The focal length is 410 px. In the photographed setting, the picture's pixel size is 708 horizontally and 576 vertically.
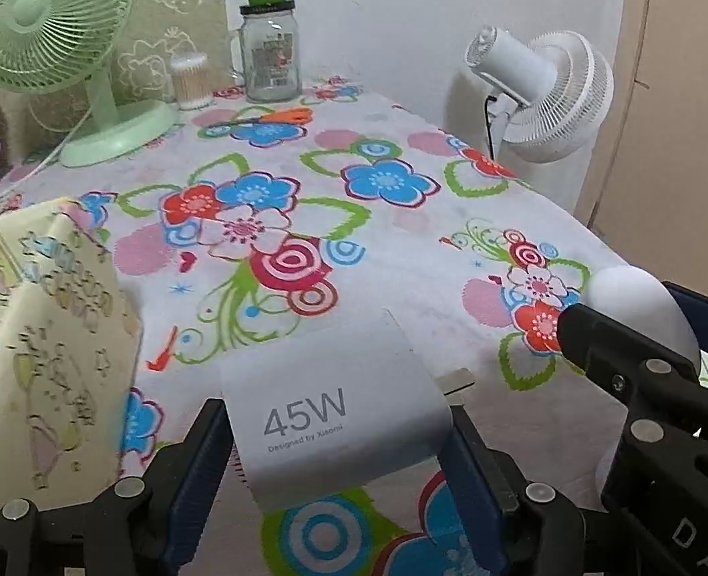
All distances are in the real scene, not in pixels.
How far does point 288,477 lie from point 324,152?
34.2 centimetres

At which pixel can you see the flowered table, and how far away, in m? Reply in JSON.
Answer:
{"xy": [395, 250], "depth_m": 0.273}

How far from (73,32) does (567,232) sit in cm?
48.8

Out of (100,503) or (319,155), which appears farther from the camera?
(319,155)

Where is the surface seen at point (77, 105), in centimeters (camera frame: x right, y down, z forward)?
(-41.3, -28.3, 47.2)

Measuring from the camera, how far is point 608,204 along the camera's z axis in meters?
1.109

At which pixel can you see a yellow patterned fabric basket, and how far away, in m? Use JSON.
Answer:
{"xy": [54, 343], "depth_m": 0.121}

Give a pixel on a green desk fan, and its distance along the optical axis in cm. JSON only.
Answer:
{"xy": [47, 16], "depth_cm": 24.3}

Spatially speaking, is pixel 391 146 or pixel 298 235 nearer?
pixel 298 235

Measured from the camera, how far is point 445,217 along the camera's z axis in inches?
11.93

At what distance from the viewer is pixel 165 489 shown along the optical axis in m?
0.070

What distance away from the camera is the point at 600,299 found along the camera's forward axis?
11.6 cm

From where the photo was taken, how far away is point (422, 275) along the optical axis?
0.838 ft

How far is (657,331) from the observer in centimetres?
10.9

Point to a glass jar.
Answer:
(271, 49)

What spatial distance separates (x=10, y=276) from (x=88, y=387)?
3.48 inches

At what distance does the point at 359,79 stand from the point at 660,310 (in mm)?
691

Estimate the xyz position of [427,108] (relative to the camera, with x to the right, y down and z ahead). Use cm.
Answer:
(15.6, -37.2, 78.7)

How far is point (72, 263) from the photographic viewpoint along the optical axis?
14.3 centimetres

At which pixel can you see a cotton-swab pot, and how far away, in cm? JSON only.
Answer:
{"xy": [191, 83], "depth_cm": 48.6}

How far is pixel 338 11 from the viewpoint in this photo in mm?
578

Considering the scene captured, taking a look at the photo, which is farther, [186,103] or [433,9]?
[433,9]
